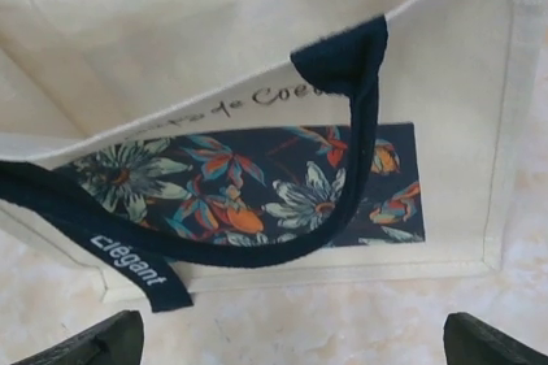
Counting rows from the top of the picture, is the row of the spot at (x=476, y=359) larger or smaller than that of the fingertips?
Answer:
larger
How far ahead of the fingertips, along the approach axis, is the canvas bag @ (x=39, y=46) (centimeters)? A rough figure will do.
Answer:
25 cm
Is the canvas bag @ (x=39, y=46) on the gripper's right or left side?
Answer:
left
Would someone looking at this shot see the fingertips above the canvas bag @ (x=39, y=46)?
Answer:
no
